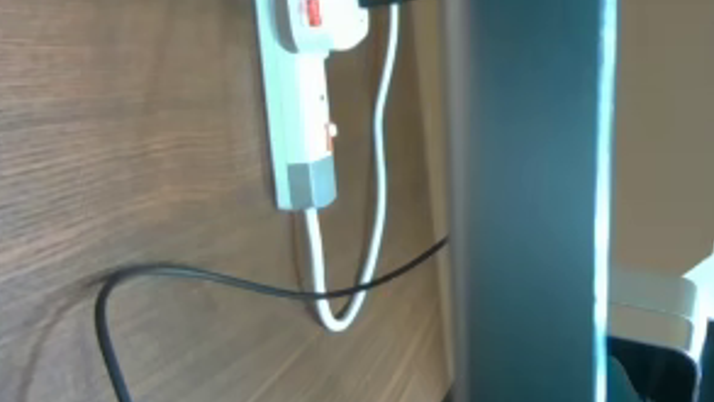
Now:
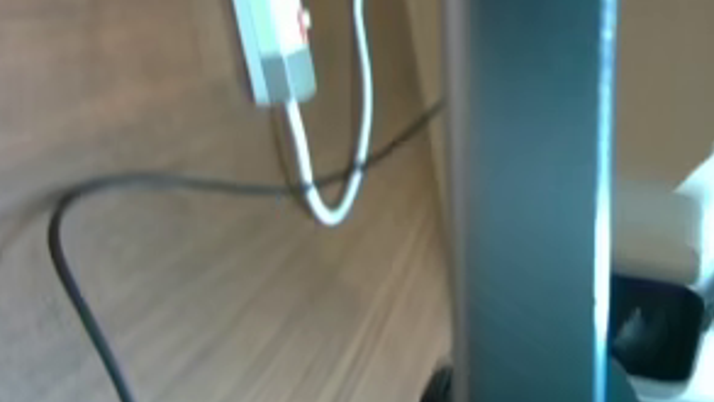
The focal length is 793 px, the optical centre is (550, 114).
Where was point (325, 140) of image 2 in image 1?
[338, 249]
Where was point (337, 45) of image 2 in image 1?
[357, 159]
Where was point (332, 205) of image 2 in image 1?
[339, 315]
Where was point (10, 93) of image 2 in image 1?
[64, 190]
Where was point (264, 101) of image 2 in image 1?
[286, 207]
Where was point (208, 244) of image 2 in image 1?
[221, 347]
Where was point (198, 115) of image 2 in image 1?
[226, 219]
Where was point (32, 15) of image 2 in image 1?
[92, 118]
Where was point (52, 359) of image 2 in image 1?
out of view
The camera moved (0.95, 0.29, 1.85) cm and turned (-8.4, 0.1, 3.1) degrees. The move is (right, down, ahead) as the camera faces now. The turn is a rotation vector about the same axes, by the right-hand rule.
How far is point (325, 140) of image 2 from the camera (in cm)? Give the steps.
Same point in image 1: (338, 249)
Lens distortion: small
With the camera's turn undone = (338, 249) rotated by (8.4, -0.1, -3.1) degrees = (344, 143)
Disparity in x = 344 - 325 = 19 px
Pixels from centre = 344 - 550 = -206 px
Depth = (focal length * move right - pixels from centre * move ahead) / disparity = (793 * 0.95 - (-206) * 1.85) / 19 = (753.35 - (-381.1)) / 19 = 1134.45 / 19 = 59.7 cm
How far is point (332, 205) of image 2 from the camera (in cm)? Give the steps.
Same point in image 1: (339, 315)
Lens distortion: small
With the camera's turn undone = (339, 315) rotated by (8.4, -0.1, -3.1) degrees = (351, 206)
Disparity in x = 351 - 332 = 19 px
Pixels from centre = 351 - 550 = -199 px
Depth = (focal length * move right - pixels from centre * move ahead) / disparity = (793 * 0.95 - (-199) * 1.85) / 19 = (753.35 - (-368.15)) / 19 = 1121.5 / 19 = 59.0 cm
